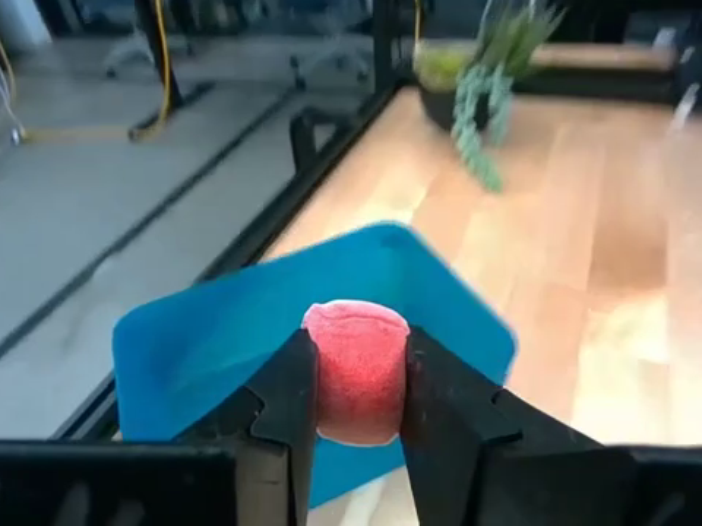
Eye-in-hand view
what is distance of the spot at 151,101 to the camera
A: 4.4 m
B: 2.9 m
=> B
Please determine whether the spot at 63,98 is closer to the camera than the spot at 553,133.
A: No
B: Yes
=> A
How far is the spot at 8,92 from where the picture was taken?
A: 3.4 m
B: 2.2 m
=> A
